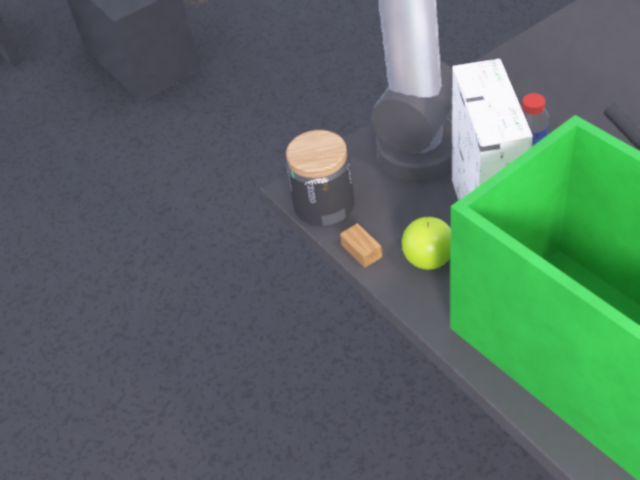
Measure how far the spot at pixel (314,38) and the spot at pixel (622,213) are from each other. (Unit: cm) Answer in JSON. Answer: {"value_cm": 175.6}
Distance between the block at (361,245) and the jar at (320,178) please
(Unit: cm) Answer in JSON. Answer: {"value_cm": 10.4}
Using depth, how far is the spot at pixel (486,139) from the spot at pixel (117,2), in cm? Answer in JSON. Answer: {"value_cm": 161.9}
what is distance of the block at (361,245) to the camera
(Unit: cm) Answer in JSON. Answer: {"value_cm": 117.0}
